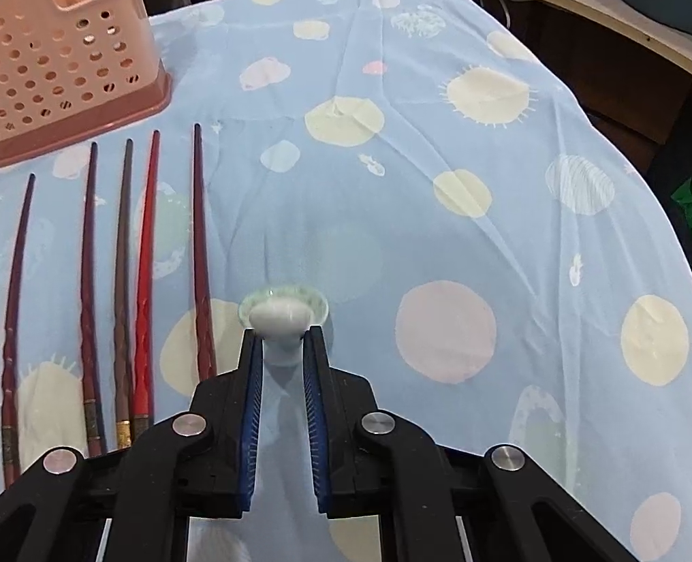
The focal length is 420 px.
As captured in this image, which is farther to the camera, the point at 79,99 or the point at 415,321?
the point at 79,99

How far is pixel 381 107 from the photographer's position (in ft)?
0.87

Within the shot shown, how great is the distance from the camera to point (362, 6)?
0.35 meters

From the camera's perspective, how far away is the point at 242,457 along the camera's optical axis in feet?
0.23

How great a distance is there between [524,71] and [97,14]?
12.35 inches

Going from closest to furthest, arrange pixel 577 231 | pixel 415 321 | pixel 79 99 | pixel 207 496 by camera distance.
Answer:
1. pixel 207 496
2. pixel 415 321
3. pixel 577 231
4. pixel 79 99

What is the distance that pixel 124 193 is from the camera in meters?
0.23

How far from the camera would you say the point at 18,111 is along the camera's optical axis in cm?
22.8

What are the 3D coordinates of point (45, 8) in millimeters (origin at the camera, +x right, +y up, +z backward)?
(-187, 173, -176)

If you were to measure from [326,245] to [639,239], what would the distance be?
0.18 metres

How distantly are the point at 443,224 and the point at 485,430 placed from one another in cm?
10.4

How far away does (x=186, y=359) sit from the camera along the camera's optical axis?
177mm

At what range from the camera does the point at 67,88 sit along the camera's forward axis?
0.760ft

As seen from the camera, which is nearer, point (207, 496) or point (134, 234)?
point (207, 496)

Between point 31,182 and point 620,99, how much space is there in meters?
0.75

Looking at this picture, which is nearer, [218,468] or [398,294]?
[218,468]

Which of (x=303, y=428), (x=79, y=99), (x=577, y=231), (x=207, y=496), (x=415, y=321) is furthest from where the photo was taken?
(x=79, y=99)

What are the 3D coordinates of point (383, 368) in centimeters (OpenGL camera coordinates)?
(1.6, -3.7, -17.4)

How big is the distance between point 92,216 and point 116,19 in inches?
5.35

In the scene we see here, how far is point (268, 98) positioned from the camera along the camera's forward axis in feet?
0.90

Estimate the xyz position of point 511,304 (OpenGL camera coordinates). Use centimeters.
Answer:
(7.7, -1.2, -18.6)

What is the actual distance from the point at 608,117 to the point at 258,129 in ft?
1.97

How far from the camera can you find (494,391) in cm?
16.6
